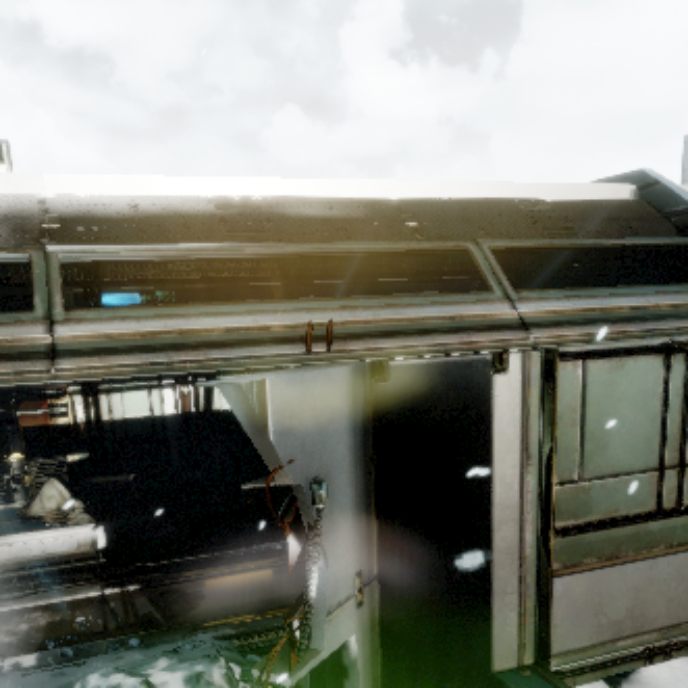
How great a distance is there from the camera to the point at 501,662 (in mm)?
5291

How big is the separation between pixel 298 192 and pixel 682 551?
209 inches

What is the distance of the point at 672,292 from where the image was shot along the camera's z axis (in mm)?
6417

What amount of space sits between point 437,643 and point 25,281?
7.07 metres

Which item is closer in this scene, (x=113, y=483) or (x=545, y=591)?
(x=545, y=591)

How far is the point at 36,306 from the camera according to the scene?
180 inches

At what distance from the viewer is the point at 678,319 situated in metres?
6.15

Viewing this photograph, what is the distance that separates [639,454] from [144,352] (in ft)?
13.2

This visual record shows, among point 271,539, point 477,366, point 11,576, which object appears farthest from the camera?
point 271,539

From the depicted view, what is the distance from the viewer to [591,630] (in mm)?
5427

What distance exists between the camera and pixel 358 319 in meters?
5.21

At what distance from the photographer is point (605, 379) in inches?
212

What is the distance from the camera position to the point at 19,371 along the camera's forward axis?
4.17 m

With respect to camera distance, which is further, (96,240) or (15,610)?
(15,610)

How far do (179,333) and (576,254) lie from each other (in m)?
7.28

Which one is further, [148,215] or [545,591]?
[148,215]

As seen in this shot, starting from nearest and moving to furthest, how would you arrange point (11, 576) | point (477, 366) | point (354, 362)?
point (354, 362) < point (477, 366) < point (11, 576)

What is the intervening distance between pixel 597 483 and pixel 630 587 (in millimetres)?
1058

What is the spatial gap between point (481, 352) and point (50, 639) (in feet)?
19.2

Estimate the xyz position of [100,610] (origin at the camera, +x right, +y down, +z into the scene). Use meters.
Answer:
(-3.08, 3.36, 7.83)

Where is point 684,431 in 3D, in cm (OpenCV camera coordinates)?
(288, 78, 570)

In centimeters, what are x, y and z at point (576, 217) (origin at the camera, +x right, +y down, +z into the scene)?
(273, -140, 835)

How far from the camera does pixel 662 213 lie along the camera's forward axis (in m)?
8.93
